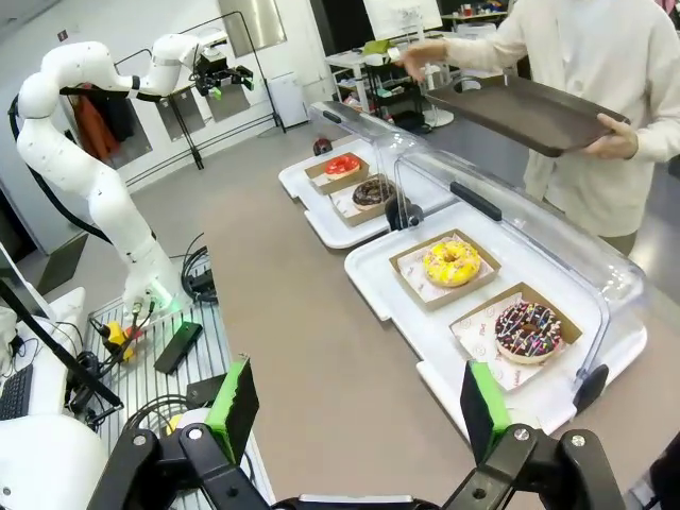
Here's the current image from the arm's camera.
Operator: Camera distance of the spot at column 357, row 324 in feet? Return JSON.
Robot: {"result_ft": 2.0}
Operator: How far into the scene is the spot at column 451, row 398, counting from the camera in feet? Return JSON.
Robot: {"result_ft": 1.4}
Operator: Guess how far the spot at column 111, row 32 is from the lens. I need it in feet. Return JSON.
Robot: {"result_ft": 9.3}
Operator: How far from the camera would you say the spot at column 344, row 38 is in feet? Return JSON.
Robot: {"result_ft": 11.6}
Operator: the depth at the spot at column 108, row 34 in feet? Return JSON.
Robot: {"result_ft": 9.3}
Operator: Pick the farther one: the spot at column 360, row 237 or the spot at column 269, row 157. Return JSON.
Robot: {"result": "spot at column 269, row 157"}
